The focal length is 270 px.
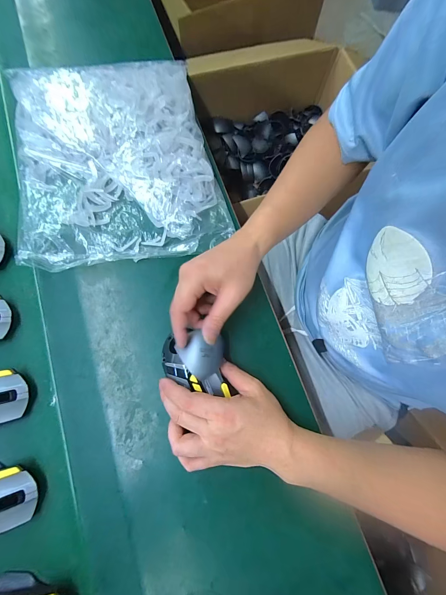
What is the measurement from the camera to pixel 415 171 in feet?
0.752

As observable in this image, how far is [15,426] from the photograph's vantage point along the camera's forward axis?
0.335 m

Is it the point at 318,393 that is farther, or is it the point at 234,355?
the point at 318,393

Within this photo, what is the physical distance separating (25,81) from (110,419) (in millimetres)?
532

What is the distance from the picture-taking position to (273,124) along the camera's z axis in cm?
76.4

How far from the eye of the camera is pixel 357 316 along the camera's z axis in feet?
1.121

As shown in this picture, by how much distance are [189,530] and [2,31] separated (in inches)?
36.05

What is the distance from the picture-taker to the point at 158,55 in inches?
20.98

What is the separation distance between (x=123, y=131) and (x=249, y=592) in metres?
0.614

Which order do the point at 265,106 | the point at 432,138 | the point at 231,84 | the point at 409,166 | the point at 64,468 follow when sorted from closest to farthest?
the point at 432,138 → the point at 409,166 → the point at 64,468 → the point at 231,84 → the point at 265,106

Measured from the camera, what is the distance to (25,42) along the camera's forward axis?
1.701ft

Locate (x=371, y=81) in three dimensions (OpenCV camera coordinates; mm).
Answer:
(141, -207, 256)

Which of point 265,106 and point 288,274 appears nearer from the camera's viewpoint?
point 288,274

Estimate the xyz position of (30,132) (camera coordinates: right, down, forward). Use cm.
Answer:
(-29.7, -25.5, 41.4)

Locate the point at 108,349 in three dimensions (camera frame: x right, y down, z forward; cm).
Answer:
(-15.1, 6.8, 35.6)

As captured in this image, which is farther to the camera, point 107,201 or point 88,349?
point 107,201

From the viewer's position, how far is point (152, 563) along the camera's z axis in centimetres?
30.1

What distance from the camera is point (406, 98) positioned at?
9.12 inches

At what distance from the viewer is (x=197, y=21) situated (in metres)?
0.750

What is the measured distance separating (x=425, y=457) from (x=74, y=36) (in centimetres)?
89.5

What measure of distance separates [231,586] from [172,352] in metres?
0.263

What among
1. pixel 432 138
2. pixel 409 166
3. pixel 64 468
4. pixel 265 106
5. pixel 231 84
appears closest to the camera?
pixel 432 138

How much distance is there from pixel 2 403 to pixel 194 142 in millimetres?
445
